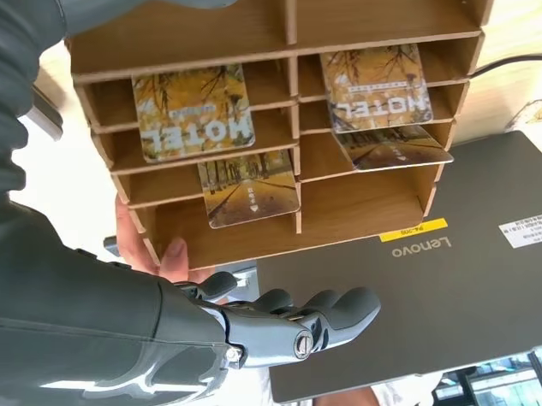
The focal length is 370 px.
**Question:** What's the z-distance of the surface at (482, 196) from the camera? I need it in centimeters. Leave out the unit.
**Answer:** 40.9

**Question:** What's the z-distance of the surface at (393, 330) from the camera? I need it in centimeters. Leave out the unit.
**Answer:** 34.4

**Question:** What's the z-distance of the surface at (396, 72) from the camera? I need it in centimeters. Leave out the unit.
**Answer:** 19.0

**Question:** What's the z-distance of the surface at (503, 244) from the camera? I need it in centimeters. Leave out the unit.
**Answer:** 36.9

